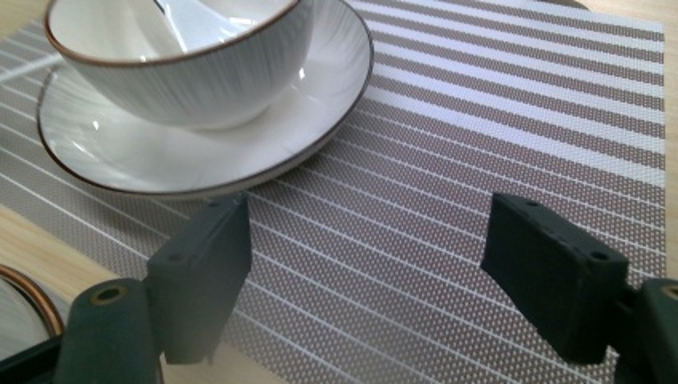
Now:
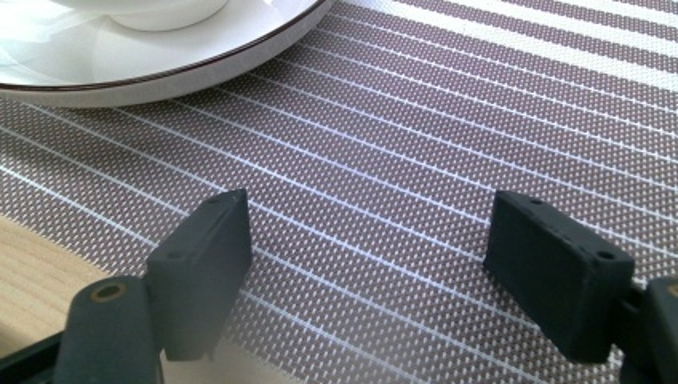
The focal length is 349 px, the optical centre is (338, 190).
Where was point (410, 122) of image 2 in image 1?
[410, 204]
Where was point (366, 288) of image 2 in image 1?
[373, 339]
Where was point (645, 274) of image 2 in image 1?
hidden
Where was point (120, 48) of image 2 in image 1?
[192, 144]
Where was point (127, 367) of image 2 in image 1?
on the gripper
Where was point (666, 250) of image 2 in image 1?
hidden
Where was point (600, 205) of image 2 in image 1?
hidden
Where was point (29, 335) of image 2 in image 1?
hidden
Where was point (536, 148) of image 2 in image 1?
hidden
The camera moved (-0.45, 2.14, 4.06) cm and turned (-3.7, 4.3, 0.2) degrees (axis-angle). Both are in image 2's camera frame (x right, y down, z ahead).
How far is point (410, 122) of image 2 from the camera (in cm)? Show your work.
In image 1: (410, 204)
Lens distortion: small
With the camera's turn undone = (410, 204) rotated by (3.7, -4.3, -0.2) degrees = (383, 181)
Parallax in y = 181 - 122 = 59 px
Pixels from centre = 181 - 190 = -9 px
Depth = (focal length × move down - pixels from centre × move ahead) / parallax = (349 × 2.14 - (-9) × 4.06) / 59 = (746.86 - (-36.54)) / 59 = 783.4 / 59 = 13.3 cm
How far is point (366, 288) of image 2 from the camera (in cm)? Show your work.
In image 1: (373, 339)
Lens distortion: small
With the camera's turn undone = (373, 339) rotated by (3.7, -4.3, -0.2) degrees = (347, 312)
Parallax in y = 312 - 288 = 24 px
Pixels from centre = 312 - 190 = 122 px
Depth = (focal length × move down - pixels from centre × move ahead) / parallax = (349 × 2.14 - 122 × 4.06) / 24 = (746.86 - 495.32) / 24 = 251.54 / 24 = 10.5 cm
